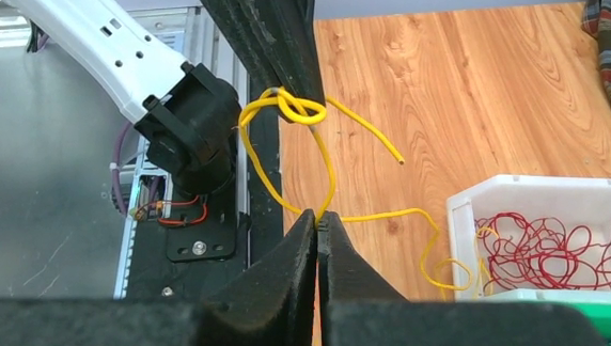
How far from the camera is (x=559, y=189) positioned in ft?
1.359

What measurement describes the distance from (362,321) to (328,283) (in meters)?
0.055

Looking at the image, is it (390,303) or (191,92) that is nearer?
(390,303)

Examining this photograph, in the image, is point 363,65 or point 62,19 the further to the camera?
point 363,65

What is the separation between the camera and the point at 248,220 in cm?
50.6

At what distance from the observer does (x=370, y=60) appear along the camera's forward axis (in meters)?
0.623

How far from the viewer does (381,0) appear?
0.689 m

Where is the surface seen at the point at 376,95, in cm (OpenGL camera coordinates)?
(9.3, 10.0, -58.8)

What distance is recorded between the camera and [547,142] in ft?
1.741

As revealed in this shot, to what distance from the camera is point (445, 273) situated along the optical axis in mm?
453

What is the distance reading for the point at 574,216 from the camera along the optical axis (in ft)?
1.445

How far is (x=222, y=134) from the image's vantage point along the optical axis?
1.397ft

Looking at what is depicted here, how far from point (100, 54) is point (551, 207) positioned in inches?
16.96

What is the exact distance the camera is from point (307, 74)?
123 millimetres

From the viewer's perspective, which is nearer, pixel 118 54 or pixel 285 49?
pixel 285 49

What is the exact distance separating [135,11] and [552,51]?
61.3 centimetres

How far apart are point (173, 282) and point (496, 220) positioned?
330mm

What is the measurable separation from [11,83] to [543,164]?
68.4cm

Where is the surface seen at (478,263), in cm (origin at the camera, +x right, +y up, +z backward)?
(15.8, -8.2, -41.0)

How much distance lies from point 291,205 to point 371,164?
106 mm

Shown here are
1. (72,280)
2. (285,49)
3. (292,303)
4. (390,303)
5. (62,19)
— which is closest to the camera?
(390,303)

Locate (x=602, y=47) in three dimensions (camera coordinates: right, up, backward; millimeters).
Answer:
(397, 167, -577)

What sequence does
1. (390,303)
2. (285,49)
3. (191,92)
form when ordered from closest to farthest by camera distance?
(390,303) → (285,49) → (191,92)
